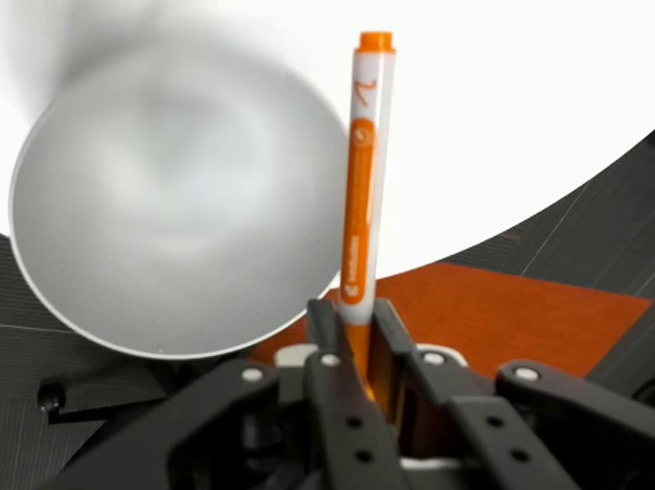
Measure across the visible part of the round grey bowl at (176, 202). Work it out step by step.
True span ~ 16.3 cm
Edge pixels: (167, 359), (187, 41)
Span in the image = sqrt((187 - 167)**2 + (359 - 41)**2) = 319 px
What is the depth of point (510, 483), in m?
0.08
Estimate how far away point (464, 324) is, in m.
1.56
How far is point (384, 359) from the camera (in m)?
0.14
